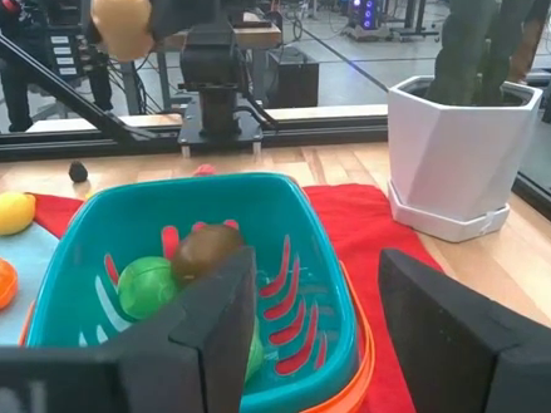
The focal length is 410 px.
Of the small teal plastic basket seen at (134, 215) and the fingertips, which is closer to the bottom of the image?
the fingertips
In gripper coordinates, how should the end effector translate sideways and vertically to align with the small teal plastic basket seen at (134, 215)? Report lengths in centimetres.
13.0 left, then 7.0 down
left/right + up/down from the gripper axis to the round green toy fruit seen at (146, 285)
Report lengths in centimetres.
10.8 left, then 10.5 down
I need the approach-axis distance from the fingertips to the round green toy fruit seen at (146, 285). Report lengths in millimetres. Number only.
166
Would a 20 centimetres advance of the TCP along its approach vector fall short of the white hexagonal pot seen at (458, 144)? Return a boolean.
true
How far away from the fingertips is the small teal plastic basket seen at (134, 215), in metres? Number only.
0.266
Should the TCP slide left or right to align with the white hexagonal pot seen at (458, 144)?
right
